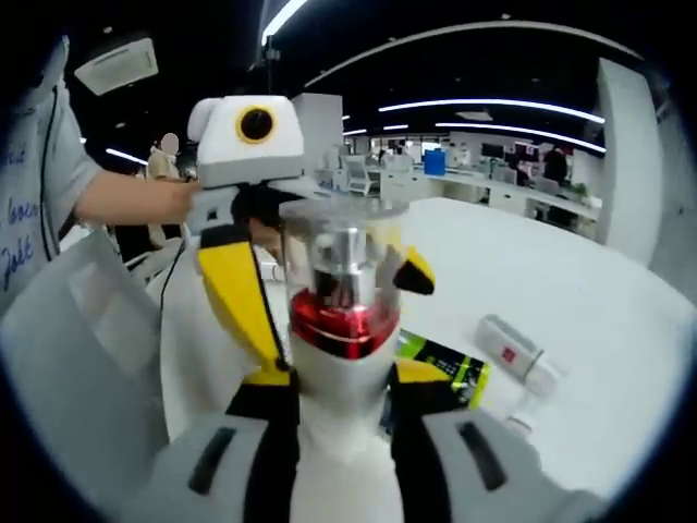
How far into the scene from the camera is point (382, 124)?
520.6 cm

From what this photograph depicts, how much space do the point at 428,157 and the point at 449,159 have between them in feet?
10.459

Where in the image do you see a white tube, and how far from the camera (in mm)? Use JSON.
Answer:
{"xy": [511, 351], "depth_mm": 173}

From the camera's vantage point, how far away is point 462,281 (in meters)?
0.336

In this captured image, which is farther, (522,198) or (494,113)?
(494,113)

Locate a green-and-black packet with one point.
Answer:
[441,365]

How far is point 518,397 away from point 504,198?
224.6cm

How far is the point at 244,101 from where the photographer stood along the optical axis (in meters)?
0.113

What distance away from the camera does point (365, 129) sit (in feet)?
17.199

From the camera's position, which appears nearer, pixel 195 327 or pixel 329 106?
pixel 195 327

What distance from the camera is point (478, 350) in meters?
0.204

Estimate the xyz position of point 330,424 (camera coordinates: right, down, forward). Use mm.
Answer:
(-8, 76, 86)

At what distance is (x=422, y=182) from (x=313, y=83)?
3.306 meters

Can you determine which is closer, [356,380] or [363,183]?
[356,380]

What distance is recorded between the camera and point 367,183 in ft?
10.810

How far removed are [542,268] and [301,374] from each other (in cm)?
50.7

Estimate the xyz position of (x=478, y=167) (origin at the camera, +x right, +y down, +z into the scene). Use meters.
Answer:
(3.199, -2.250, 4.561)

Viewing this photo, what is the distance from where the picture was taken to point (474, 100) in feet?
11.163

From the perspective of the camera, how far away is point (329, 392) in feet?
0.258
